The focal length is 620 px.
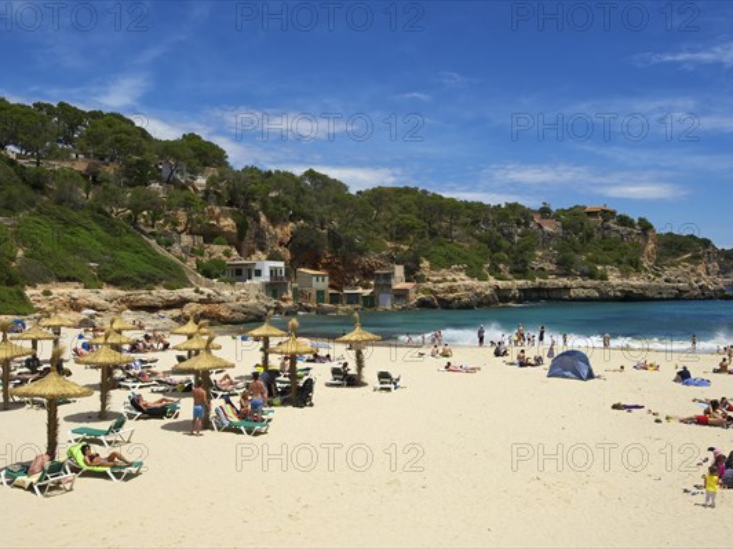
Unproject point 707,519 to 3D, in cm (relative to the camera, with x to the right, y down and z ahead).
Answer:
(497, 357, 904)

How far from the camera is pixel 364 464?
11422mm

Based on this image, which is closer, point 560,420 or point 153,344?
point 560,420

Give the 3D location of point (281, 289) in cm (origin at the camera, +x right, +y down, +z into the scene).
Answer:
(-918, 165, 6756)

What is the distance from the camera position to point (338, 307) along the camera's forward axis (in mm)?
67459

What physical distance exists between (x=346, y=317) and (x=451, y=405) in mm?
46632

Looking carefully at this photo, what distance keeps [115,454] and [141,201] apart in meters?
58.1

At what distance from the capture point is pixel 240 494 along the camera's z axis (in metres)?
9.76

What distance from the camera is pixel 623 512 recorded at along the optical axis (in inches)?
364

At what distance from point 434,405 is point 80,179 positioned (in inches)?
2279

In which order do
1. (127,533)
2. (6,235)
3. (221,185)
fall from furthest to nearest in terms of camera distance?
(221,185)
(6,235)
(127,533)

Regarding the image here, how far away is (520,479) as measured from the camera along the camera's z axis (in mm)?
10693

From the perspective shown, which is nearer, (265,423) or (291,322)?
(265,423)

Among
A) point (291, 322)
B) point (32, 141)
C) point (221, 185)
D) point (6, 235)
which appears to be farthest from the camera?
point (221, 185)

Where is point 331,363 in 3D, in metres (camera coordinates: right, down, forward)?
(-1.44, 3.66, 25.46)

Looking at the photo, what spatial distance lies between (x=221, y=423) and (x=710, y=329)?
47.9 metres

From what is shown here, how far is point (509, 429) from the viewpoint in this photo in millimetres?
14205

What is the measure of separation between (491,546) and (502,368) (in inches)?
694

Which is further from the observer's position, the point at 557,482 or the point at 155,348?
the point at 155,348

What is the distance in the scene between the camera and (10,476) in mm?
9991

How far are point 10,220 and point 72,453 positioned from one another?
152 ft

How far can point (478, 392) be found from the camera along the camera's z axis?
19.1 metres

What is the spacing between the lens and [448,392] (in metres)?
19.1
